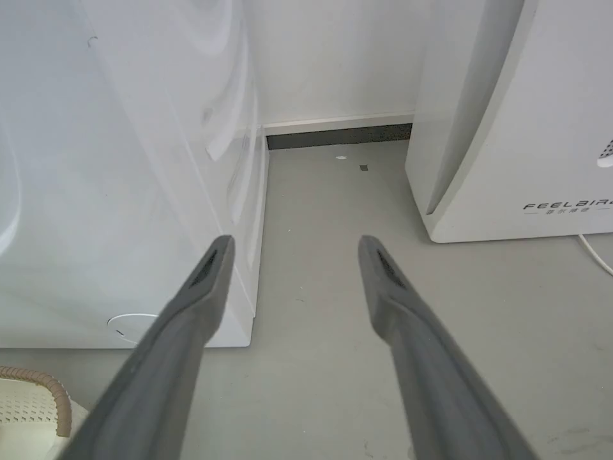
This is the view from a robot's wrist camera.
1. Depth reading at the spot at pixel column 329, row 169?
The estimated depth of the spot at pixel column 329, row 169 from the camera is 73 centimeters.
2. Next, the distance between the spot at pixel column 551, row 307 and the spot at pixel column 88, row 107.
The distance from the spot at pixel column 551, row 307 to the spot at pixel column 88, row 107 is 61 centimeters.
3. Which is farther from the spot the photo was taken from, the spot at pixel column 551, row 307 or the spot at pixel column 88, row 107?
Comparing the spot at pixel column 551, row 307 with the spot at pixel column 88, row 107, the object at greater depth is the spot at pixel column 551, row 307.
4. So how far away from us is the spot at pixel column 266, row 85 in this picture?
From the viewpoint of this photo, the spot at pixel column 266, row 85 is 67 centimeters away.
